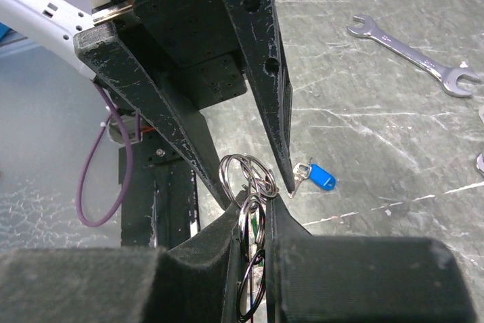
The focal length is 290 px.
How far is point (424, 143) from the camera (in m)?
0.405
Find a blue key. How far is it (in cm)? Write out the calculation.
Position in the image: (323, 179)
Endpoints: (310, 170), (334, 186)
Size in pixels = sqrt((334 - 310)^2 + (186 - 170)^2) = 29 px
True size: about 3.9 cm
Depth = focal length * true size / size in pixels = 290 * 3.9 / 29 = 39.0 cm
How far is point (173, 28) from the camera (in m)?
0.142
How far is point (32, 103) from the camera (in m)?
0.570
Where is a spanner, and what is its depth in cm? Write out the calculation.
Position in the image: (447, 74)
Endpoints: (354, 26), (457, 80)
Size in pixels = sqrt((457 - 354)^2 + (80 - 26)^2) = 116 px
True size: about 18.5 cm
Depth = focal length * true size / size in pixels = 290 * 18.5 / 116 = 46.2 cm
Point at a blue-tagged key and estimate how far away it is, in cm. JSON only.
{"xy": [306, 170], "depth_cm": 41.7}
